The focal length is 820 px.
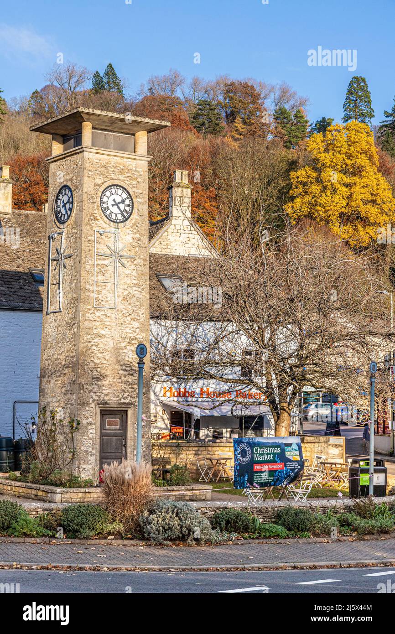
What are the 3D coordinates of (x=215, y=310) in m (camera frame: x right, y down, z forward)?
(0.55, -0.21, 25.50)

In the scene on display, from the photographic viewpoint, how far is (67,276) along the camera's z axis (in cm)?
2177

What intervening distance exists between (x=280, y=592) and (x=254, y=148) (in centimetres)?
5115

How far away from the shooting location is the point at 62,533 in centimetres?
1612

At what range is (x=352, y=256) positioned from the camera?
3078 centimetres

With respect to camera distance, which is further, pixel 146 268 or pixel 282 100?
pixel 282 100

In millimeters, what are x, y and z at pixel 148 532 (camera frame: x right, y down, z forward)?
(-957, 4253, 16094)

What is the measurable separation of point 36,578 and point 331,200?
41626 mm

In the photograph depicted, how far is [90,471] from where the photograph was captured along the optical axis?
2083cm

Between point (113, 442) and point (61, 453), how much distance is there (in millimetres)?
1373

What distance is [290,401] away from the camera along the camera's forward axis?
83.1 ft

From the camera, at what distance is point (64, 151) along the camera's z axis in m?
22.9

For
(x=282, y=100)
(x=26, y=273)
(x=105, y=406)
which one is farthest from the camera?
(x=282, y=100)

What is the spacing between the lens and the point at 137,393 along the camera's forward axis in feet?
71.3

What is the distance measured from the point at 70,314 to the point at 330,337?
7699mm

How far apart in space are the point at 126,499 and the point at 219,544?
2.09m

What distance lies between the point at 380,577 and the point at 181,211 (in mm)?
30127

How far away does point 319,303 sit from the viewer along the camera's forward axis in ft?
80.5

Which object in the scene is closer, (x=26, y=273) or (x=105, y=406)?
(x=105, y=406)

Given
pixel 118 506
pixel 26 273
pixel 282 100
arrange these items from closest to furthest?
pixel 118 506 → pixel 26 273 → pixel 282 100

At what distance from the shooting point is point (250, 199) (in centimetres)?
5388

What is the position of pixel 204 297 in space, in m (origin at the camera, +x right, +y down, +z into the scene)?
(0.23, -0.65, 26.81)

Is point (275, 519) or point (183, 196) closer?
point (275, 519)
